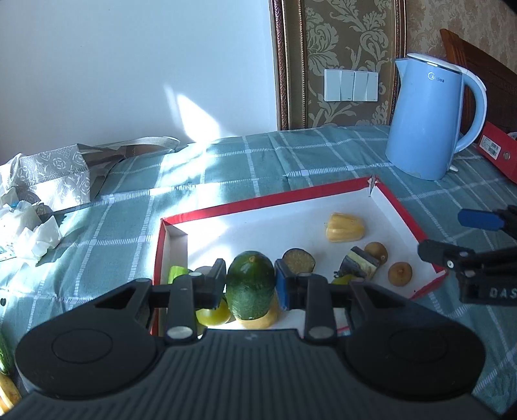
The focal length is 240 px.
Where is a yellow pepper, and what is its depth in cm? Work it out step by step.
Pixel: (345, 227)
Endpoints: (345, 242), (346, 213)
Span in the image = √((346 − 345)² + (242 − 213)²) = 29 px
Physical span ≈ 3.6 cm
Distance = focal length × physical span / span in the image = 240 × 3.6 / 29 = 29.8 cm
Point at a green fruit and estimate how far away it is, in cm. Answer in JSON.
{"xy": [250, 284], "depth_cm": 13.1}
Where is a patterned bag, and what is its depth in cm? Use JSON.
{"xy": [55, 178], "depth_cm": 36.7}
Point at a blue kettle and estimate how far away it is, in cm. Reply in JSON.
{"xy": [430, 120], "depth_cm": 32.6}
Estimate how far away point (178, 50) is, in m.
0.515
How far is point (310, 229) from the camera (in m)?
0.307
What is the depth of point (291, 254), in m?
0.239
